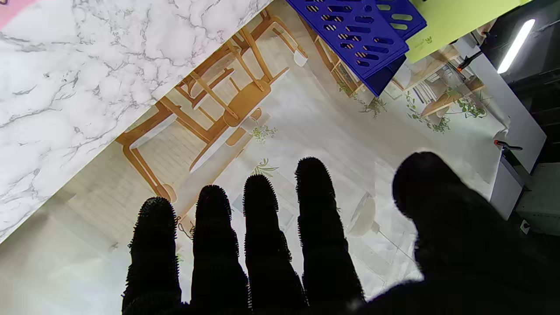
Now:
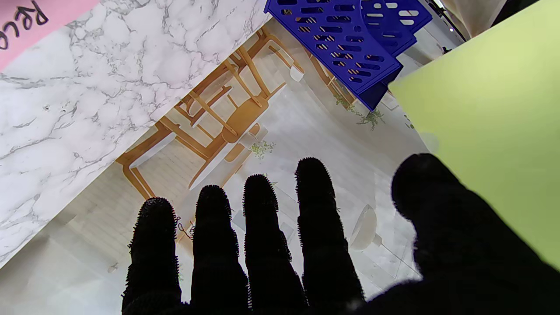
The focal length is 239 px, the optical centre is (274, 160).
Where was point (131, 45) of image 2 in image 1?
[135, 13]
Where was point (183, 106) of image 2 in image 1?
[185, 87]
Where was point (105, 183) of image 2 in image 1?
[105, 162]
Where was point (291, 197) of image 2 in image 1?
[291, 182]
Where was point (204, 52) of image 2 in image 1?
[208, 28]
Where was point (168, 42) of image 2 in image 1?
[172, 13]
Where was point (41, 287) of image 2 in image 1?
[41, 263]
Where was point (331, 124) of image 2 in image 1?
[334, 111]
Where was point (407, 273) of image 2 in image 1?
[403, 260]
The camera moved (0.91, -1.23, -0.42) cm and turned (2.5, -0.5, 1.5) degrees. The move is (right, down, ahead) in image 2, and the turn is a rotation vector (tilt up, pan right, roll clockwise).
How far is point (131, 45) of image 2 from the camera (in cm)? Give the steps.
Match in image 1: (135, 13)
Lens distortion: small
Without the rotation = (135, 13) rotated by (-2.5, 0.5, -1.5) degrees = (138, 31)
Disparity in y = 31 - 45 = -14 px
Pixels from centre = 31 - 160 = -129 px
Depth = (focal length * move down - pixels from centre * move ahead) / disparity = (239 * (-1.23) - (-129) * (-0.42)) / (-14) = (-293.97 - 54.18) / (-14) = -348.15 / (-14) = 24.9 cm
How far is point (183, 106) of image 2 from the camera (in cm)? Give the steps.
Match in image 1: (185, 87)
Lens distortion: small
Without the rotation = (185, 87) rotated by (-2.5, 0.5, -1.5) degrees = (187, 101)
Disparity in y = 101 - 106 = -5 px, too small to triangulate
Depth by eye: about 58.6 cm
